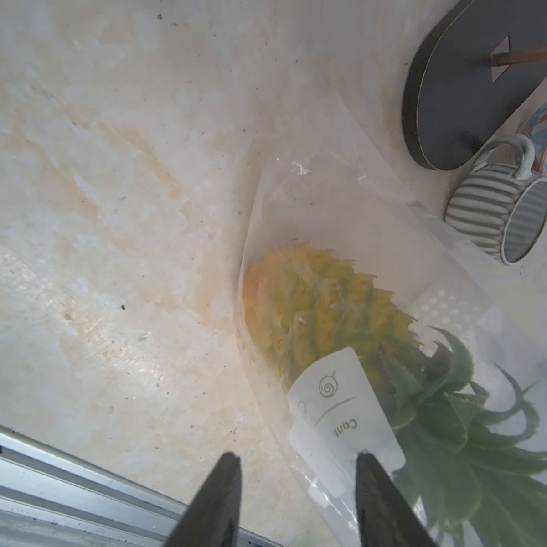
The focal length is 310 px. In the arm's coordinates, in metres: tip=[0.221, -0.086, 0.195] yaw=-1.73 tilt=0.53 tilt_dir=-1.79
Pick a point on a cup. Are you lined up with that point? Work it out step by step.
Cup: at (499, 202)
Going straight down, the gripper lands at: (167, 252)
Offset right in the picture ~ 0.311 m
Offset up in the picture ~ 0.012 m
Picture right, in the arm's axes = (cos(yaw), sin(yaw)) = (cos(-1.73), sin(-1.73)) = (-0.159, -0.987)
Picture up, in the arm's axes = (-sin(yaw), cos(yaw)) = (0.987, -0.159)
Move = offset right * picture right + offset up * picture up = 0.311 * (-0.159, -0.987) + 0.012 * (0.987, -0.159) = (-0.038, -0.309) m
Target = tip + move = (0.221, -0.086) + (-0.038, -0.309) = (0.183, -0.395) m
Length of the move = sqrt((-0.038)**2 + (-0.309)**2) = 0.311 m
Lined up (within 0.02 m)? 0.311 >= 0.02, so no
